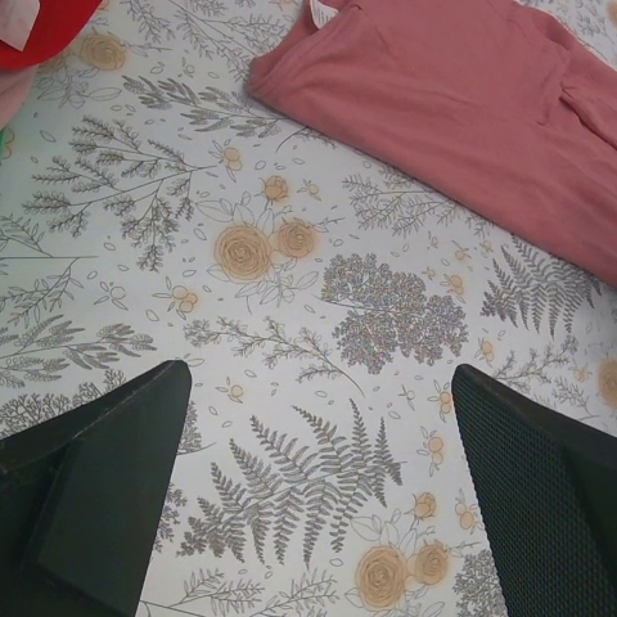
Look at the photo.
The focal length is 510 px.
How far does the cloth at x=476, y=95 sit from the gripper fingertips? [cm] 40.2 centimeters
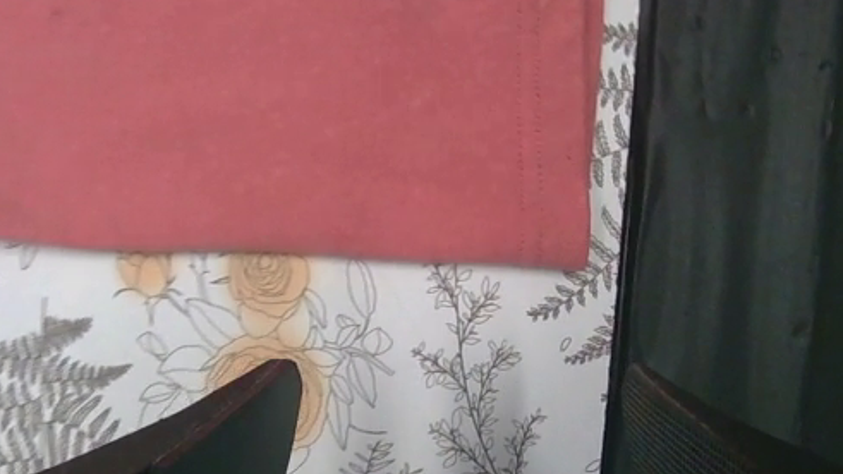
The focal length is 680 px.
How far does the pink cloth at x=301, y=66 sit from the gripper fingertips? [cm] 12.2 centimeters
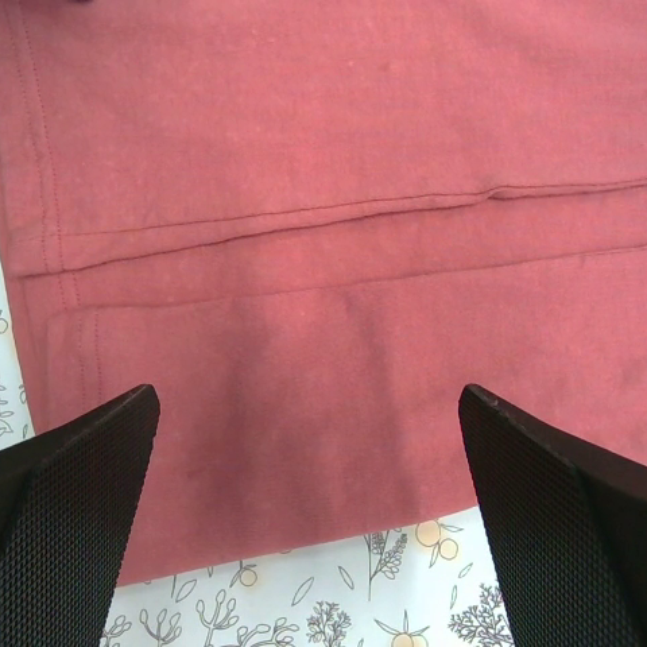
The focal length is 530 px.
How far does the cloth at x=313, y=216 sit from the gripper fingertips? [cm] 9.9 centimeters
